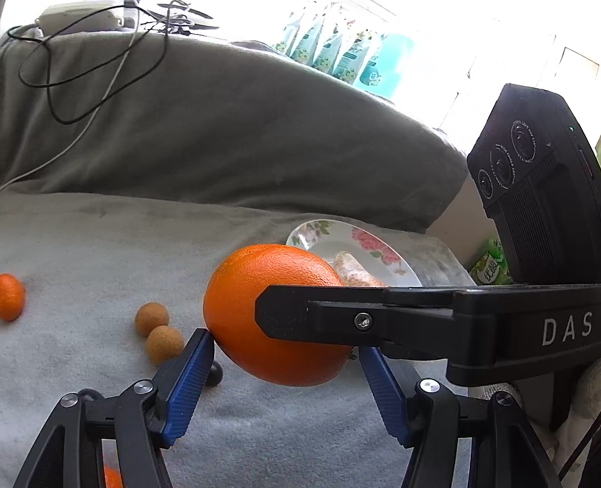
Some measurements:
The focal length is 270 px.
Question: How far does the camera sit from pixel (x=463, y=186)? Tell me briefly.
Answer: I'd estimate 52.2 cm.

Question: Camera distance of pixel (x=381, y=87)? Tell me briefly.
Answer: Maybe 61.6 cm.

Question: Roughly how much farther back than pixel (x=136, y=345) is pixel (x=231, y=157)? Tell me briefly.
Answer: Pixel (x=231, y=157) sits 16.2 cm further back.

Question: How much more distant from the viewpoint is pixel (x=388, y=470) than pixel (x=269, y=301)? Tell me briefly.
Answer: Something like 6.0 cm.

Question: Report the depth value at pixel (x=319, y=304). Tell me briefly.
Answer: The camera is 7.7 cm from pixel (x=319, y=304).

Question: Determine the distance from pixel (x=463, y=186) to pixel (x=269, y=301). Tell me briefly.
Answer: ~59.2 cm

